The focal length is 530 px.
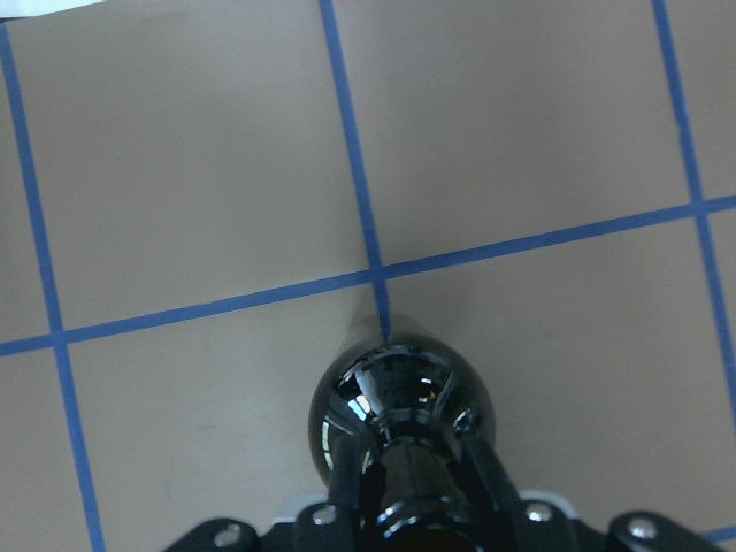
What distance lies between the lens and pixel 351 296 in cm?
39.2

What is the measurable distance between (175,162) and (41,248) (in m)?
0.118

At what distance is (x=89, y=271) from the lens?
1.289 feet

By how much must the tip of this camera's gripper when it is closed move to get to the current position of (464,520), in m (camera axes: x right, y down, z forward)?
(0.008, -0.005, -0.045)

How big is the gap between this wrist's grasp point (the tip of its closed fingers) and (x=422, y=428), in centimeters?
1.2

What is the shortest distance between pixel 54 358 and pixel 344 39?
318mm

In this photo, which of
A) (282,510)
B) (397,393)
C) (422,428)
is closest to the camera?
(422,428)

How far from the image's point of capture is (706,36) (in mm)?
391

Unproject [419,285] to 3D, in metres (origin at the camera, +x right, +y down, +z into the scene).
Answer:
(0.034, 0.008, 0.392)

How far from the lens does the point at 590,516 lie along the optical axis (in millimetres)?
391

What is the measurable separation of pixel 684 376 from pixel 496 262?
16.2cm

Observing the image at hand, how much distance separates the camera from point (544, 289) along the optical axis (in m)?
0.391

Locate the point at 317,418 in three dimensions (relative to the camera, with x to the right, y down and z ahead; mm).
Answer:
(-21, 54, 199)

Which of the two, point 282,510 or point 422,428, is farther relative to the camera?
point 282,510

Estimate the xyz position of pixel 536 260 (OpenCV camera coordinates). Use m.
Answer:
(0.120, -0.011, 0.391)

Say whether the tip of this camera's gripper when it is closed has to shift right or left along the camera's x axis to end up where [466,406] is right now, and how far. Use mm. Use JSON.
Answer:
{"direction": "right", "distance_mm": 22}

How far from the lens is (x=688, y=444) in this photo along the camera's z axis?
39.0 centimetres

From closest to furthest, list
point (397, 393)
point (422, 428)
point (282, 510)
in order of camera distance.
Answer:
point (422, 428) < point (397, 393) < point (282, 510)

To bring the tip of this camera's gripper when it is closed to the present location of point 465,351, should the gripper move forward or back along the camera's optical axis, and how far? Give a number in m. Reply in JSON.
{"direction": "forward", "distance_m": 0.231}

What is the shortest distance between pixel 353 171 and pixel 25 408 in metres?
0.299

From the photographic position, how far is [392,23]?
0.393m

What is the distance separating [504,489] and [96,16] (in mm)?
433

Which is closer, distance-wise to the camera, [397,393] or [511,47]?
[397,393]

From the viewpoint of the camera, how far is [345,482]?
0.427ft

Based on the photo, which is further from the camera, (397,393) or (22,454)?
(22,454)

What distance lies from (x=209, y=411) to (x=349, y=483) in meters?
0.290

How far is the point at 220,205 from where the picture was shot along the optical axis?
0.393 m
